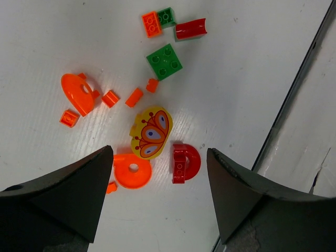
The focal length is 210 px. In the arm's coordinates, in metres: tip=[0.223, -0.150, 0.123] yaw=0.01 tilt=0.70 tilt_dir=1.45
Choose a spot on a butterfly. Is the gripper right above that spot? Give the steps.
Butterfly: pixel (151, 133)
Where the gripper would land: (154, 128)
Error right in the picture: about -0.004 m
Error up in the picture: about -0.006 m
Picture right, in the arm's axes = (cos(yaw), sin(yaw)) = (cos(0.01), sin(0.01)) = (1.000, 0.010)
Picture up, in the arm's axes = (-sin(yaw), cos(yaw)) = (-0.010, 1.000)
Move = error right * picture right + error up * picture up = -0.004 * (1.000, 0.010) + (-0.006) * (-0.010, 1.000) = (-0.004, -0.006) m
Goal = tip + move = (0.223, -0.150) + (-0.004, -0.006) = (0.219, -0.156) m
Length of the move = sqrt((-0.004)^2 + (-0.006)^2) = 0.007 m
Lined up (within 0.02 m)? 0.007 < 0.02, so yes
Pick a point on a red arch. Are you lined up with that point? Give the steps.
Red arch: pixel (184, 162)
Where the gripper would land: (154, 128)
Error right in the picture: about 0.040 m
Error up in the picture: about -0.048 m
Picture right, in the arm's axes = (cos(yaw), sin(yaw)) = (cos(0.01), sin(0.01)) = (1.000, 0.010)
Picture up, in the arm's axes = (-sin(yaw), cos(yaw)) = (-0.010, 1.000)
Move = error right * picture right + error up * picture up = 0.040 * (1.000, 0.010) + (-0.048) * (-0.010, 1.000) = (0.040, -0.048) m
Goal = tip + move = (0.223, -0.150) + (0.040, -0.048) = (0.263, -0.198) m
Length of the move = sqrt(0.040^2 + (-0.048)^2) = 0.062 m
Lined up (within 0.02 m)? 0.062 >= 0.02, so no
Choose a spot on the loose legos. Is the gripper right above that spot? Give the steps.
Loose legos: pixel (164, 61)
Where the gripper would land: (154, 128)
Error right in the picture: about 0.011 m
Error up in the picture: about 0.075 m
Picture right, in the arm's axes = (cos(yaw), sin(yaw)) = (cos(0.01), sin(0.01)) = (1.000, 0.010)
Picture up, in the arm's axes = (-sin(yaw), cos(yaw)) = (-0.010, 1.000)
Move = error right * picture right + error up * picture up = 0.011 * (1.000, 0.010) + 0.075 * (-0.010, 1.000) = (0.010, 0.075) m
Goal = tip + move = (0.223, -0.150) + (0.010, 0.075) = (0.233, -0.075) m
Length of the move = sqrt(0.010^2 + 0.075^2) = 0.076 m
Lined up (within 0.02 m)? 0.076 >= 0.02, so no
